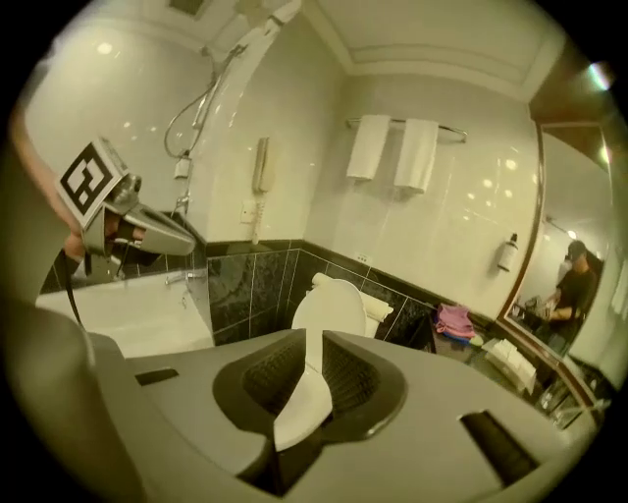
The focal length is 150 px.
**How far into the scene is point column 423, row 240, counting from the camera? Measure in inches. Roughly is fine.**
23 in

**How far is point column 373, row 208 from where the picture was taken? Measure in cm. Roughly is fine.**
69 cm

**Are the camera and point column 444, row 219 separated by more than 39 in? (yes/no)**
no

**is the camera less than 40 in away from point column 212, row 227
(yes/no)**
yes

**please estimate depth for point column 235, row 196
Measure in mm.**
507 mm

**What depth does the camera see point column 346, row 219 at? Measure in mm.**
774 mm

